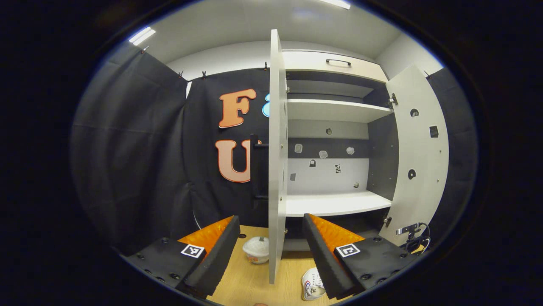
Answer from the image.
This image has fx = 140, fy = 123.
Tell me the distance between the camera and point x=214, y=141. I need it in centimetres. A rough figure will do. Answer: Seen from the camera, point x=214, y=141 lies at a depth of 83 cm.
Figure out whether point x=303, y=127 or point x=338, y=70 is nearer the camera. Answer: Comparing point x=338, y=70 with point x=303, y=127, the nearer to the camera is point x=338, y=70.
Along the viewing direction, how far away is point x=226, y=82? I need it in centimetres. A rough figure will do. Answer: From the viewpoint of this photo, point x=226, y=82 is 83 cm away.
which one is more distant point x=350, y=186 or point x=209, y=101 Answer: In this photo, of point x=350, y=186 and point x=209, y=101, the more distant one is point x=209, y=101.
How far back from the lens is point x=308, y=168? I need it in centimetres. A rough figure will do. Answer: Along the camera's viewing axis, point x=308, y=168 is 70 cm out.
